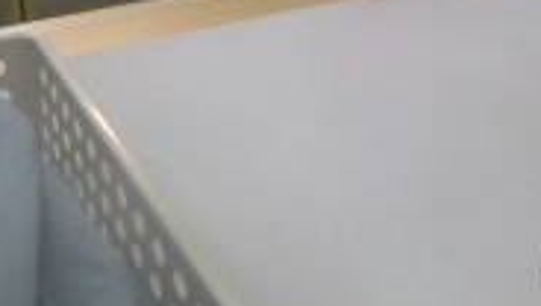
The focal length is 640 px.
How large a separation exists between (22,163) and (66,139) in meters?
0.08

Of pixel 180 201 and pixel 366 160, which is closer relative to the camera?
pixel 180 201

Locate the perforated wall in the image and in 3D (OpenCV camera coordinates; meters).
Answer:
[151,260], at (-0.041, 0.036, 0.213)

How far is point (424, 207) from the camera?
1.161 feet

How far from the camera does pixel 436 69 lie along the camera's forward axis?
18.65 inches

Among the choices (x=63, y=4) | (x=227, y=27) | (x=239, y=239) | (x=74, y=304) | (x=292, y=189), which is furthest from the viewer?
(x=63, y=4)

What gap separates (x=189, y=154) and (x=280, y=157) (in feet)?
0.17

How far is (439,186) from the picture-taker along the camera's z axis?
369mm

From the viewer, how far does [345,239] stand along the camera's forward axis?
32.5 cm

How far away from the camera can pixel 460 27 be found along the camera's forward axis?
53.3 centimetres

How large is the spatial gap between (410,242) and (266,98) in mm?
138

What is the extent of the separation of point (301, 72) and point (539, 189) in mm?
165

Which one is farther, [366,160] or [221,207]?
[366,160]

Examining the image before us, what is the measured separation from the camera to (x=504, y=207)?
36.1 centimetres

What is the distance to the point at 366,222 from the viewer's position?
33.8 centimetres

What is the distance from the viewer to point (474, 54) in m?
0.50

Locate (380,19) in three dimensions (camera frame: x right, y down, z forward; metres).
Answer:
(0.087, -0.109, 0.530)

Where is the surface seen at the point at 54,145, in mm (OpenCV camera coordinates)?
(-101, -3, 287)
